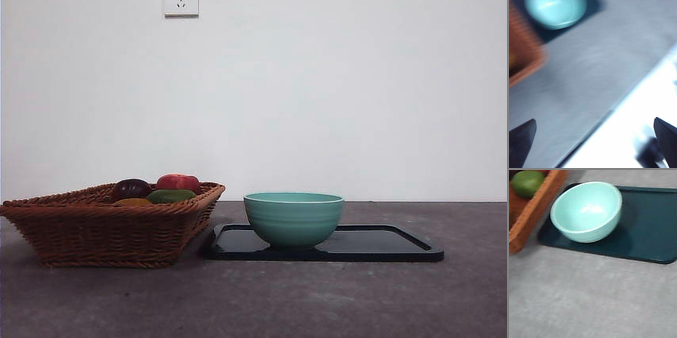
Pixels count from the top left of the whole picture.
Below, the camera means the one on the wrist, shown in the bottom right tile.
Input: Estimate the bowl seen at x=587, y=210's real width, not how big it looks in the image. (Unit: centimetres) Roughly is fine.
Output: I'd say 12 cm.
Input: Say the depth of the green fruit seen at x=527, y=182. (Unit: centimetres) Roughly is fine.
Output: The green fruit seen at x=527, y=182 sits about 62 cm away.
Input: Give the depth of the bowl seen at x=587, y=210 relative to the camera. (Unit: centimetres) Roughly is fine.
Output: Roughly 58 cm from the viewpoint.
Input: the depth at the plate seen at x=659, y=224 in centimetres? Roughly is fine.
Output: It's roughly 54 cm from the lens.
